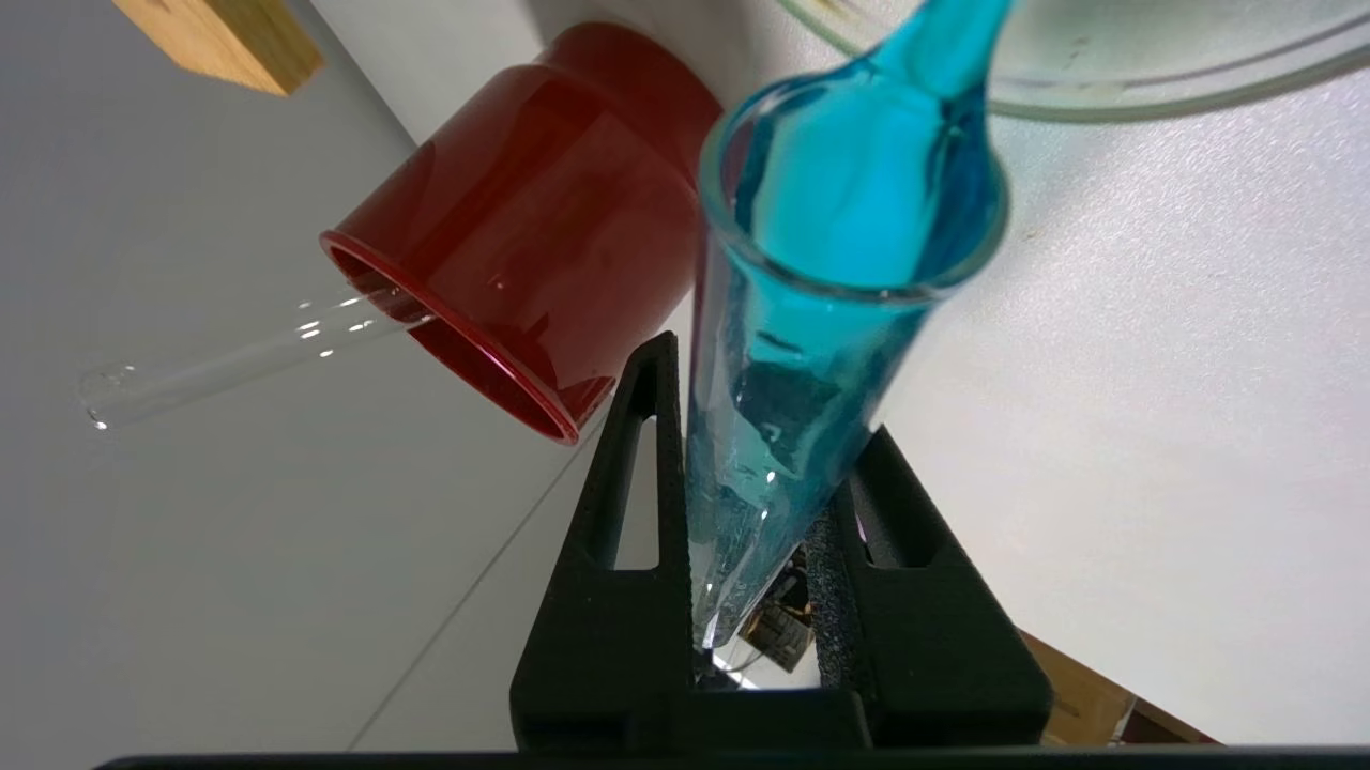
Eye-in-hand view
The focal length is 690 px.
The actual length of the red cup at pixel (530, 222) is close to 114 millimetres.
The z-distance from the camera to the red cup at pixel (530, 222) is 157 millimetres.
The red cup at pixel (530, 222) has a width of 73 millimetres.
